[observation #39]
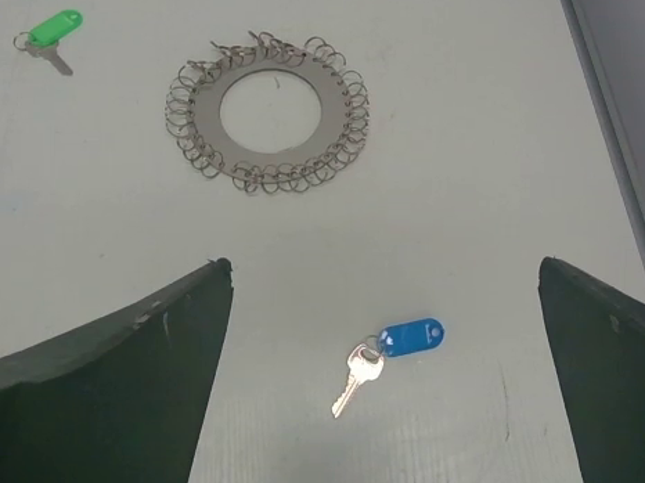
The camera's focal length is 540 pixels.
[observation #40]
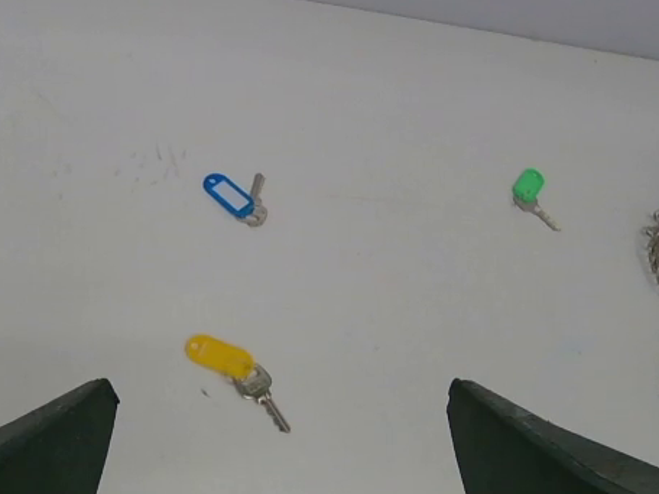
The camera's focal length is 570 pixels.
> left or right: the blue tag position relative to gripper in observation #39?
right
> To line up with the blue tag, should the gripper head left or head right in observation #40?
left
